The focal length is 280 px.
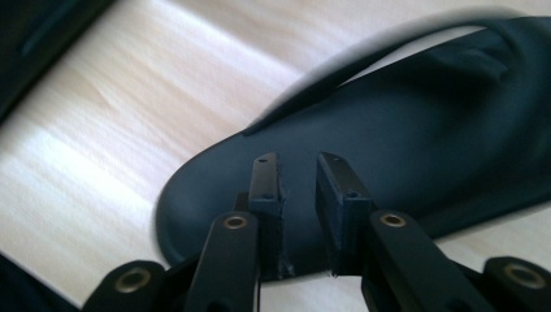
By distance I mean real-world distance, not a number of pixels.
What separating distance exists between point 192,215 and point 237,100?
0.275 ft

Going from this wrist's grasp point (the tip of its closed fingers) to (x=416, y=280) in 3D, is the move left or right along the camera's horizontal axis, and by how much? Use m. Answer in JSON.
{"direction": "right", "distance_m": 0.018}

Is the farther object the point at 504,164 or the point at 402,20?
the point at 402,20

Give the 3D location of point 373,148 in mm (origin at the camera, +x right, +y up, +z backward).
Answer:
(66, 5, -188)

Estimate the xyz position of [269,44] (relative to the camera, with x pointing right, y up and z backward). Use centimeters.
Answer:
(-0.4, 8.0, -20.3)

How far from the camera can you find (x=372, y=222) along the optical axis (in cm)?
7.1

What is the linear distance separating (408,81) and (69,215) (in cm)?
24.9

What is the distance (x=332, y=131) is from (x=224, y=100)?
7.8cm

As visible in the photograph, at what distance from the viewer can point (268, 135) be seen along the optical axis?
0.193 metres

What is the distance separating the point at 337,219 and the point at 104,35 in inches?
8.59

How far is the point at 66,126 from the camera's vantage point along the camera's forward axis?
7.84 inches

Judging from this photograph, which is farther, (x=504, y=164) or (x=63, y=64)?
(x=63, y=64)

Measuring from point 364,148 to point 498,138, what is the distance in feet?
0.281

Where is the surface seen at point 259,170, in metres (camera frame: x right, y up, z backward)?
(-0.005, -0.005, -0.095)

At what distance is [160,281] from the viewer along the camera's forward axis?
57mm

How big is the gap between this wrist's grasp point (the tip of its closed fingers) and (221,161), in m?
0.091

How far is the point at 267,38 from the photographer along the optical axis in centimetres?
20.4

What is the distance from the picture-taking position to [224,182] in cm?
18.9

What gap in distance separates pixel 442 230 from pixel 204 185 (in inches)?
6.22

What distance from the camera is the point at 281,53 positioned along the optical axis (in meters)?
0.202

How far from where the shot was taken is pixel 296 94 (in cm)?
19.9

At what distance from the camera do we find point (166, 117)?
0.199 m

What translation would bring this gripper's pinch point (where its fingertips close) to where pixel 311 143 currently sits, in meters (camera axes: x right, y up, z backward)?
(0.016, 0.015, -0.079)

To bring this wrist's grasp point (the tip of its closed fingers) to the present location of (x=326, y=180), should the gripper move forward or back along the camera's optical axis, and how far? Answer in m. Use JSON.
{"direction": "back", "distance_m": 0.021}
